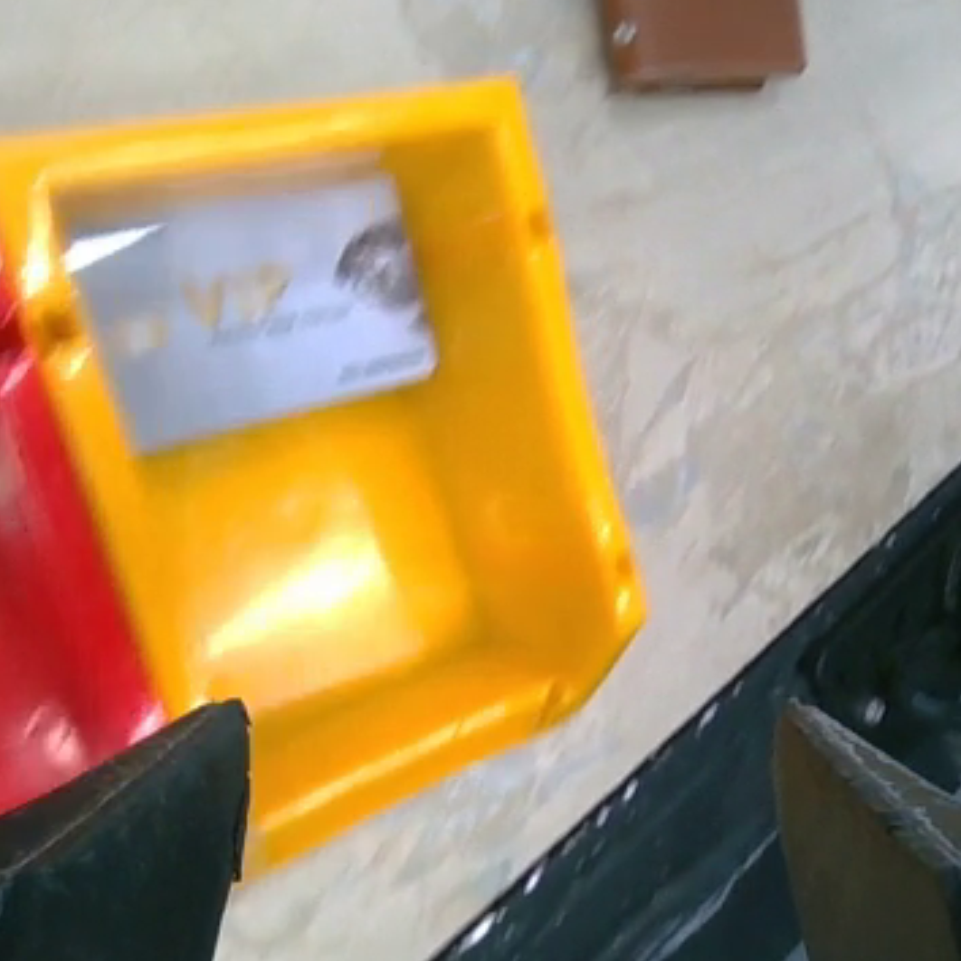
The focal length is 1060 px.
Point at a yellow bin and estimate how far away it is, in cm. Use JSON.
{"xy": [370, 544], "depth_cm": 31.8}
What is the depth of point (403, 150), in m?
0.246
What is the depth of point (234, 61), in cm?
28.5
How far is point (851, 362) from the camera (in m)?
0.424
